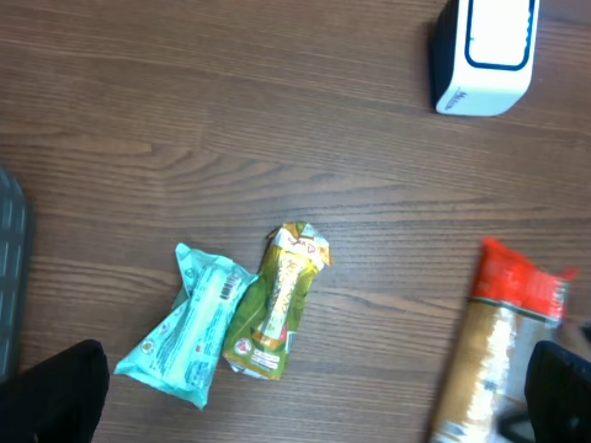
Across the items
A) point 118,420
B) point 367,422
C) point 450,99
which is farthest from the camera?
point 450,99

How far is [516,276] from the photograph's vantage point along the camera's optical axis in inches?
16.40

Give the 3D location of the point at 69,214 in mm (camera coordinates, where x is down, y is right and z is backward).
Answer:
(-6, -213, -383)

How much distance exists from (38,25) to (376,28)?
0.361 m

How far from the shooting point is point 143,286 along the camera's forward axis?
380 mm

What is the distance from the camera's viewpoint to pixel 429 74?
46.2cm

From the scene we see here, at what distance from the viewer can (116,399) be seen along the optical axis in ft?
1.180

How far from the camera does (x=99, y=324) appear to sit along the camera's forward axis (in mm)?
369

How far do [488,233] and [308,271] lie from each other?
0.217 m

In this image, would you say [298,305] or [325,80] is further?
[325,80]

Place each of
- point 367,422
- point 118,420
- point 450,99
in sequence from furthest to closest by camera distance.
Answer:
point 450,99 > point 367,422 > point 118,420

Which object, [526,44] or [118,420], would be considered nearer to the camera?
[118,420]

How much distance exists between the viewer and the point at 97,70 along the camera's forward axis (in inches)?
16.27

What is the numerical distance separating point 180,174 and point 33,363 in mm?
212

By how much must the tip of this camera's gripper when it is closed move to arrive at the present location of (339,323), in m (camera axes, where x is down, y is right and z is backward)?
(0.067, 0.041, -0.301)

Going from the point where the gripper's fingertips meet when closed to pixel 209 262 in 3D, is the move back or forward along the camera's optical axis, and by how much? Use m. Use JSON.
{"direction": "forward", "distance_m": 0.272}

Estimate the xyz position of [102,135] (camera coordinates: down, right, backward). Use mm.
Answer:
(-85, -190, -401)

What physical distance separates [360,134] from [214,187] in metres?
0.167

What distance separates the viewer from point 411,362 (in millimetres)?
398

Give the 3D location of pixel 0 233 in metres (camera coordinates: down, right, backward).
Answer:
(0.009, -0.217, -0.301)

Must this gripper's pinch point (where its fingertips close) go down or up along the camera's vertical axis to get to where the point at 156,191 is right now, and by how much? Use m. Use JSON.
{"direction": "up", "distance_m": 0.064}

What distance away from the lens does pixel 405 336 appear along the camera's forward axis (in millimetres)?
402

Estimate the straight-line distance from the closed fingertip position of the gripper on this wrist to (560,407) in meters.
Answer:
0.054

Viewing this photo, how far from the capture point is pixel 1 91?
1.302 ft

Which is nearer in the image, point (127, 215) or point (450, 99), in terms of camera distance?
point (127, 215)

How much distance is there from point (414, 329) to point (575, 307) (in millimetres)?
195

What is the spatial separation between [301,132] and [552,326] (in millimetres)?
344
